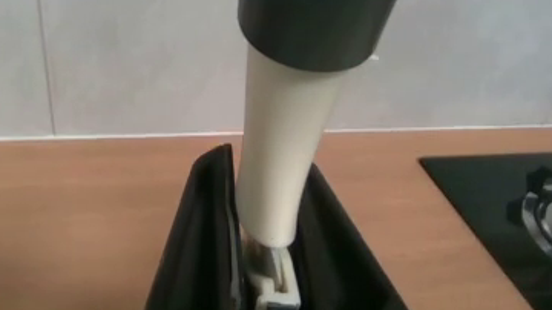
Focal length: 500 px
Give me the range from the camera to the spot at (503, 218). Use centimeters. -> Roughly 71.0 centimeters from the viewpoint.
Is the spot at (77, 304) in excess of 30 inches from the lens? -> no
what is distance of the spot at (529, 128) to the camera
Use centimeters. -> 98.1 centimeters or so.
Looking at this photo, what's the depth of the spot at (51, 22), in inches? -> Estimated at 22.8 inches.
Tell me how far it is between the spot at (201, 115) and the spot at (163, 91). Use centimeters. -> About 7.2 centimeters, straight-line.
